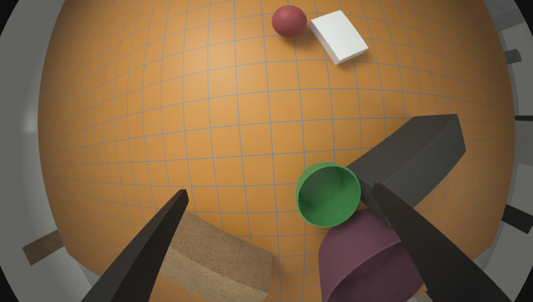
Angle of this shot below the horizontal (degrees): 82
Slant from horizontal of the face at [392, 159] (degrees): 90
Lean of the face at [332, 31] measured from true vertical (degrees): 90
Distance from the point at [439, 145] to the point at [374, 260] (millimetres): 213
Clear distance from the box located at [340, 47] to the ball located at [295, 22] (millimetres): 7
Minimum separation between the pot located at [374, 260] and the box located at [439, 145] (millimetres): 12
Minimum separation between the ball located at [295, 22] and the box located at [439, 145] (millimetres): 168
